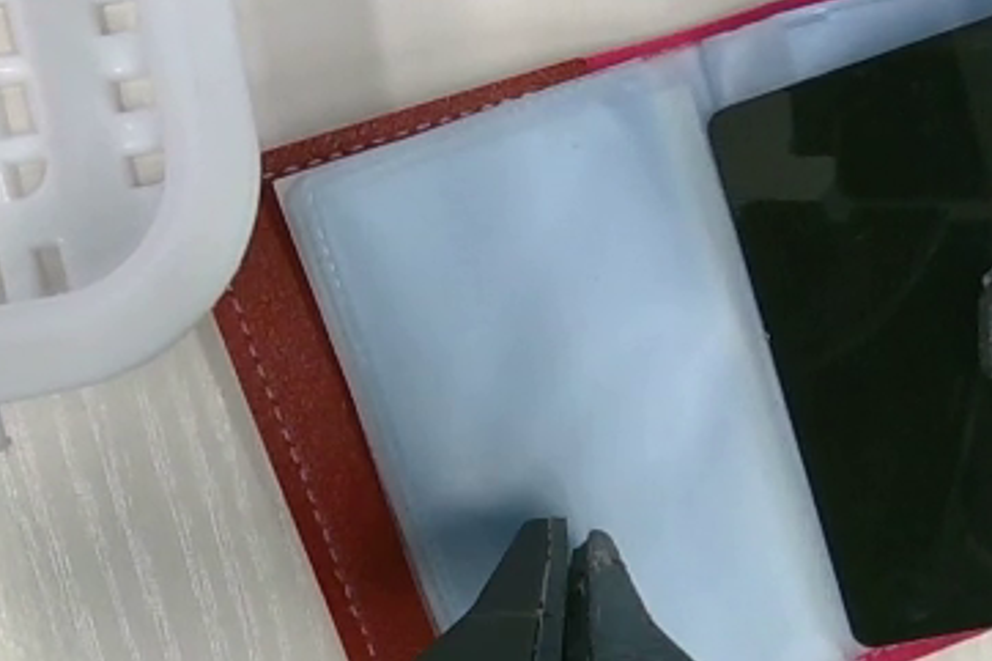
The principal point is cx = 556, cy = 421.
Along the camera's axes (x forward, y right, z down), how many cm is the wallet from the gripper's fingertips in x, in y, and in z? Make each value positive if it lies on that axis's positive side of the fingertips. (-0.3, -3.7, -1.5)
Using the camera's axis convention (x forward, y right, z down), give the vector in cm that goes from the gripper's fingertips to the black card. (1.5, 5.6, -3.6)
